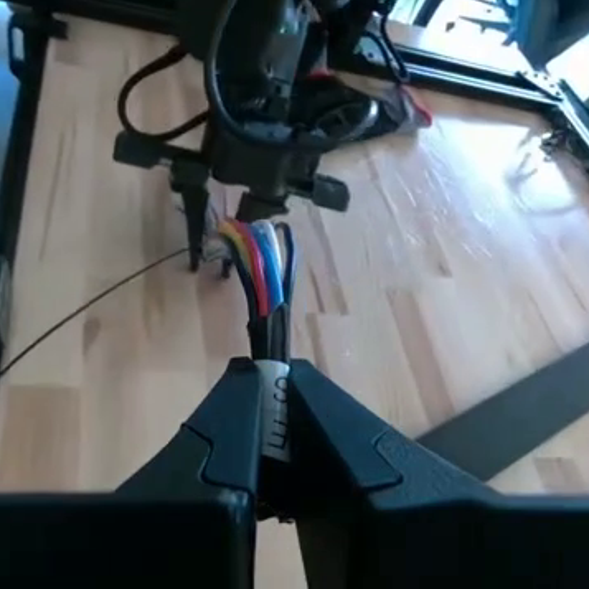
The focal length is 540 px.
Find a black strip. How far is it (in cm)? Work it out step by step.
Pixel: (502, 429)
Edges: (534, 373), (565, 427)
Span in pixels = √((565 − 534)² + (427 − 373)²) = 62 px
True span ≈ 5.0 cm
Depth = focal length × true span ÷ span in pixels = 540 × 5.0 ÷ 62 = 43.5 cm
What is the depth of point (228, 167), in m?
0.356
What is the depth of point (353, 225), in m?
0.531
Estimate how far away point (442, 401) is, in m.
0.433
